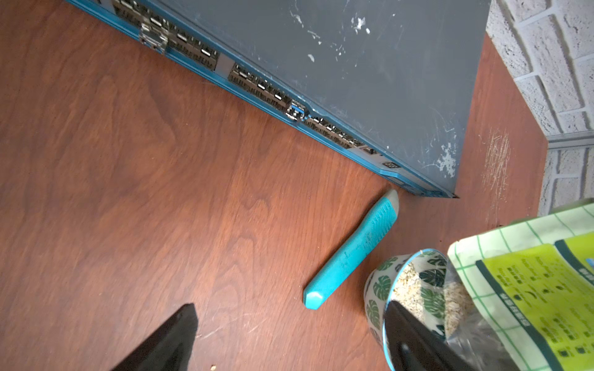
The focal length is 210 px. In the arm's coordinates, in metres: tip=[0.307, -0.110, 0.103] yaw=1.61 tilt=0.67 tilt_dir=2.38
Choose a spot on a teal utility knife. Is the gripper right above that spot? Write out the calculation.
Teal utility knife: at (362, 242)
Where the gripper would land: (239, 254)
Gap right in the picture: about 0.126 m
Gap up in the picture: about -0.004 m
Picture right, in the arm's axes = (cos(yaw), sin(yaw)) = (cos(1.61), sin(1.61)) = (-0.039, 0.999)
Picture up, in the arm's axes = (-sin(yaw), cos(yaw)) = (-0.999, -0.039)
Move = gap right * picture right + gap up * picture up = 0.126 * (-0.039, 0.999) + (-0.004) * (-0.999, -0.039) = (-0.001, 0.126) m
Target = tip + move = (0.307, -0.110) + (-0.001, 0.126) = (0.306, 0.016) m
Distance to move = sqrt((-0.001)^2 + 0.126^2) = 0.126 m
Lined up (within 0.02 m)? 0.126 >= 0.02, so no
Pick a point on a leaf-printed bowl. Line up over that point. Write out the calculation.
Leaf-printed bowl: at (428, 260)
Where the gripper would land: (239, 254)
Gap right in the picture: about 0.198 m
Gap up in the picture: about -0.026 m
Picture right, in the arm's axes = (cos(yaw), sin(yaw)) = (cos(1.61), sin(1.61)) = (-0.039, 0.999)
Picture up, in the arm's axes = (-sin(yaw), cos(yaw)) = (-0.999, -0.039)
Move = gap right * picture right + gap up * picture up = 0.198 * (-0.039, 0.999) + (-0.026) * (-0.999, -0.039) = (0.018, 0.199) m
Target = tip + move = (0.307, -0.110) + (0.018, 0.199) = (0.325, 0.089) m
Distance to move = sqrt(0.018^2 + 0.199^2) = 0.200 m
Lined up before the move (within 0.02 m)? 0.200 >= 0.02, so no
